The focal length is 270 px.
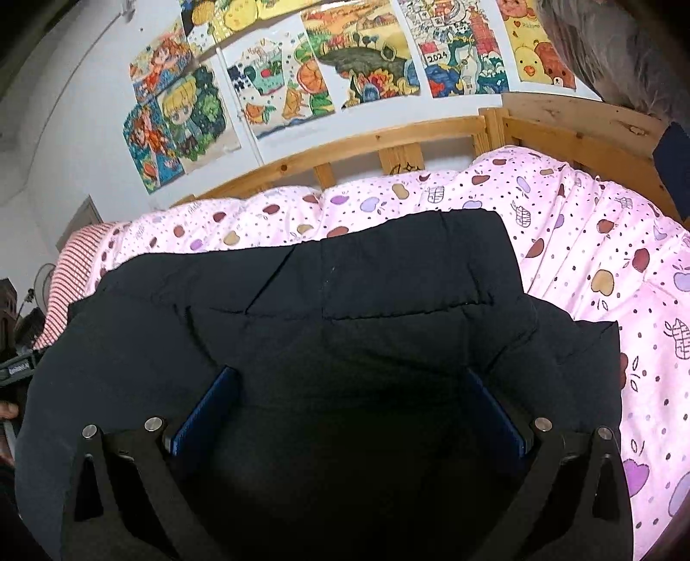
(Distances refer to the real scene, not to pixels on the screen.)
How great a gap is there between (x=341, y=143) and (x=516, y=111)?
471mm

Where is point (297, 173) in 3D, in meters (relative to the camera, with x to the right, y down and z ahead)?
(-0.140, -0.331, 0.694)

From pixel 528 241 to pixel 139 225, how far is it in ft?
1.55

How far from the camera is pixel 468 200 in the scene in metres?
0.19

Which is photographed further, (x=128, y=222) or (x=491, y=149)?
(x=491, y=149)

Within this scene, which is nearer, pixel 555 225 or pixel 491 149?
pixel 555 225

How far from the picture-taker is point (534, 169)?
0.609ft

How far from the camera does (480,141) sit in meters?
0.57

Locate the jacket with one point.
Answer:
(345, 302)

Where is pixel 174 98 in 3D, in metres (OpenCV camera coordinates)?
(-0.580, -0.647, 0.574)

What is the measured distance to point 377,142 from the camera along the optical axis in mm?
621

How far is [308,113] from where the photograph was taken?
0.63 metres

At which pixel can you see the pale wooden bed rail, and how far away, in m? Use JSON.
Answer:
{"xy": [388, 133], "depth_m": 0.604}

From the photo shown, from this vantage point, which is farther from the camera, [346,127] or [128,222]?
[346,127]

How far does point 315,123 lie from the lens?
648 mm

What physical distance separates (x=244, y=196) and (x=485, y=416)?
83.7 cm

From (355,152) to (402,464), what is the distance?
70.9cm

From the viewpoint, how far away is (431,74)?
0.52 m

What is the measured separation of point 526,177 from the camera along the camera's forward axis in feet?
0.59
